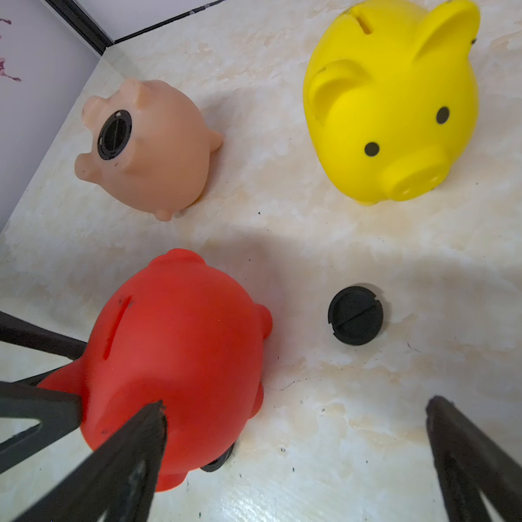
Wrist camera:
### Suppose the peach piggy bank at (147, 160) gets towed away from the yellow piggy bank at (390, 100). Which side of the peach piggy bank at (147, 160) is at the front, right or left?
Left

### Pushing the red piggy bank at (182, 329) from its left side in the image, would it travel toward the edge or the middle of the photo?
The middle

### Suppose the gripper picks items starting from the bottom of the frame and working up. Which of the red piggy bank at (182, 329) or the peach piggy bank at (147, 160) does it pick first?
The red piggy bank

### If objects in the photo were listed from top to bottom, which of the yellow piggy bank at (390, 100) or the red piggy bank at (182, 329) would come later?
The red piggy bank

### Tallying items from right to left across the image, does the red piggy bank at (182, 329) get tallied before the yellow piggy bank at (390, 100)?
No

